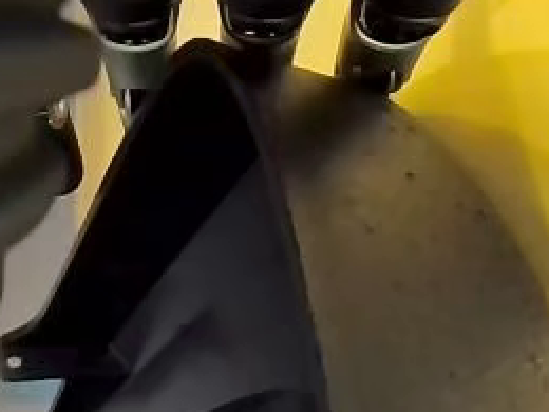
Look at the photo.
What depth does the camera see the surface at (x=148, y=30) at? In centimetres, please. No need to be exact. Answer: 12
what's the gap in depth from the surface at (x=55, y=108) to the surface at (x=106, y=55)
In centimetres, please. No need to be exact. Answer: 6
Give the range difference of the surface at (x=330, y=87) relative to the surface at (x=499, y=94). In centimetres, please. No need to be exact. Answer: -5
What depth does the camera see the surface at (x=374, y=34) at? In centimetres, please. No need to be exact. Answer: 12
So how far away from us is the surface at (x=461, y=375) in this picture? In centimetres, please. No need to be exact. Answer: 9
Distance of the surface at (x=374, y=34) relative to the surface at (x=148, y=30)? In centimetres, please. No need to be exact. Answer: 4
